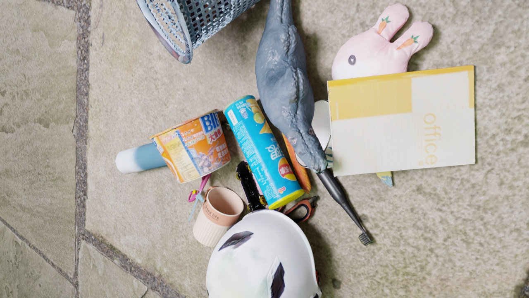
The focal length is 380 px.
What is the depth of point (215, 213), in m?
0.794
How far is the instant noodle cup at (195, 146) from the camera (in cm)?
78.2
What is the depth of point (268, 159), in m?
0.676
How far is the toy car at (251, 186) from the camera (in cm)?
77.9
